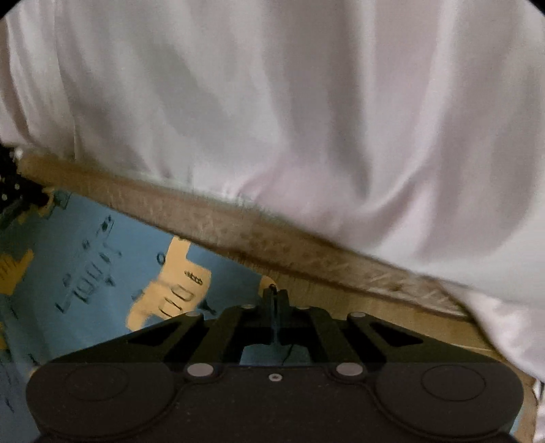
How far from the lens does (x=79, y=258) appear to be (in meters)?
0.17

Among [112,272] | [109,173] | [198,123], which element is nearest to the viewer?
[112,272]

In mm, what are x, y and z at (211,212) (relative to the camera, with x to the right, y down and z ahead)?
(-56, -22, 214)

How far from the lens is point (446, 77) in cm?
10.0

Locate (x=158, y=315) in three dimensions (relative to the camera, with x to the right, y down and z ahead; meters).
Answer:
(-0.081, 0.053, 0.156)

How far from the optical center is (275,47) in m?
0.13

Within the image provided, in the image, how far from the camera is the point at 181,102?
0.586 ft

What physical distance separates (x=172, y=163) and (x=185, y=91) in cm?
8.5

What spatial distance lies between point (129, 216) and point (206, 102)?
4.73 inches

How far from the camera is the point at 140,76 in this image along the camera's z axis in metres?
0.16

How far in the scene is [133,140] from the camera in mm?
222

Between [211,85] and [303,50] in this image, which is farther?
[211,85]

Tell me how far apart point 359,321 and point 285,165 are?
6.22 inches

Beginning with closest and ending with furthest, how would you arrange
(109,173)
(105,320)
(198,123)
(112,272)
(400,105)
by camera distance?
(400,105), (105,320), (112,272), (198,123), (109,173)

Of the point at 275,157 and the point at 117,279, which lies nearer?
the point at 117,279

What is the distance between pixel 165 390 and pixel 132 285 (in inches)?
5.90

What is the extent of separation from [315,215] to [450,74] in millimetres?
157

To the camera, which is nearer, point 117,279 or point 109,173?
point 117,279

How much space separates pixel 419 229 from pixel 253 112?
0.15 metres

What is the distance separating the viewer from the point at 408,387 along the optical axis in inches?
1.69

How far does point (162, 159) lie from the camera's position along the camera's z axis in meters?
0.24

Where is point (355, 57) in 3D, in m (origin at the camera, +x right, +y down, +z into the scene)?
(0.046, -0.106, 0.116)

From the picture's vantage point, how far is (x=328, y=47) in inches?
4.66
